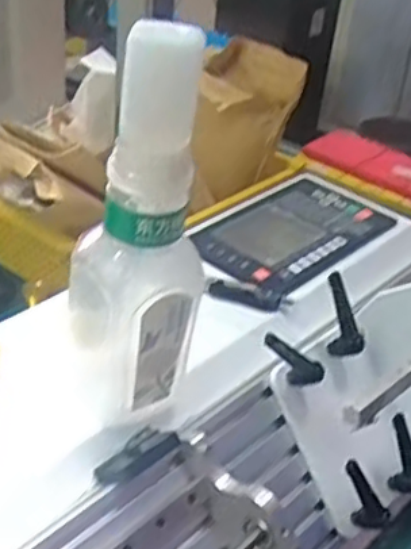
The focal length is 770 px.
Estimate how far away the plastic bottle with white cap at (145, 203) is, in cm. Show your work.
Edge pixels: (137, 20), (135, 423)
Actual size ≈ 20.2 cm
Size in the image = √((137 − 135)² + (423 − 20)²) = 403 px
Distance = focal length × actual size / size in the image = 770 × 20.2 / 403 = 38.6 cm
